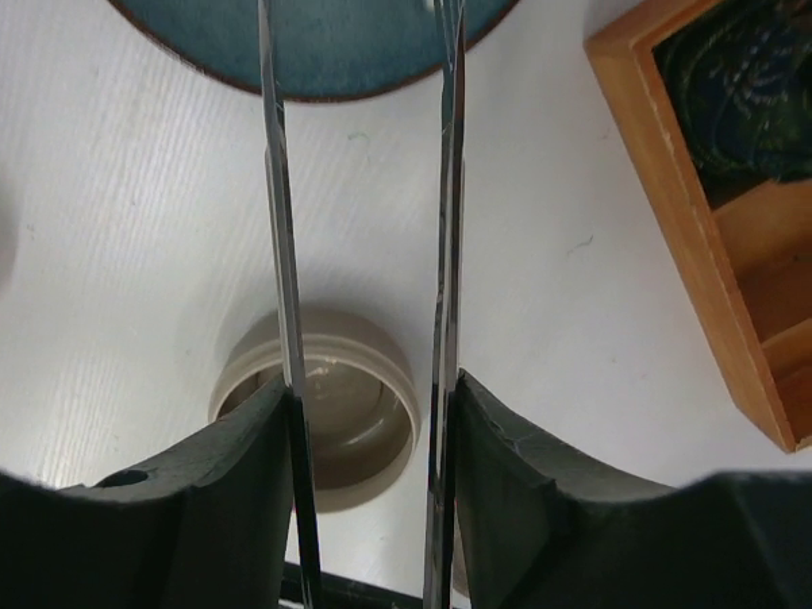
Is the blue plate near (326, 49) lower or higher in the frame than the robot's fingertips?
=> The blue plate near (326, 49) is higher in the frame.
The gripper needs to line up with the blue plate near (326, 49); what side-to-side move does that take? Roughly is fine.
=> 2 cm to the left or so.
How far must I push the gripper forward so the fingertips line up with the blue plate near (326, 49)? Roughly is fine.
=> The blue plate near (326, 49): 15 cm.
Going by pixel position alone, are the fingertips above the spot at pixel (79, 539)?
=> Yes.
